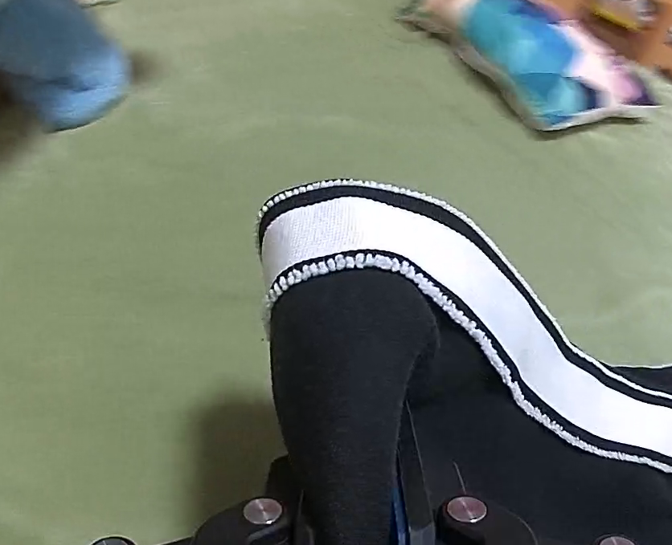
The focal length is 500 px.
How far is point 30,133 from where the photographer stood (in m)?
0.38

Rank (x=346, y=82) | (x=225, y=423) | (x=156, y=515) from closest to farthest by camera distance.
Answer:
1. (x=156, y=515)
2. (x=225, y=423)
3. (x=346, y=82)

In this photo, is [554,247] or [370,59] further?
[370,59]

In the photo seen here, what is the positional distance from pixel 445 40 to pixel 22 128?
0.60 metres

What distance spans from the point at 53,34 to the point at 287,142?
0.821 ft

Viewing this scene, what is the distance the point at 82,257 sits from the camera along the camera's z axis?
0.31 meters

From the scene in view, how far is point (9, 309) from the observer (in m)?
0.26

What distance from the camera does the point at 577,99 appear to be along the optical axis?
1.851 ft

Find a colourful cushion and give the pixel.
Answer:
(534, 67)

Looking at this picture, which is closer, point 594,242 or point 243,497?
point 243,497

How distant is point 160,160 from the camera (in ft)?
1.27

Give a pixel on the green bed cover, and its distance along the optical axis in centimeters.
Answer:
(46, 333), 26.1 centimeters

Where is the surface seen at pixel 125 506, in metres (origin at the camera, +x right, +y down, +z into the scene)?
(-0.104, 0.113, 0.207)

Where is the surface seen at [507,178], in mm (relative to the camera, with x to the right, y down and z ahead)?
(174, -97, 479)

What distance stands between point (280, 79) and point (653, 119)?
70.6 cm

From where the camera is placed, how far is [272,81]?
0.52 metres

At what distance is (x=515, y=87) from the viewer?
57.7 cm

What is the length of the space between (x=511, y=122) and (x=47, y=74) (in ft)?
1.72

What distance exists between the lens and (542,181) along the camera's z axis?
494 millimetres
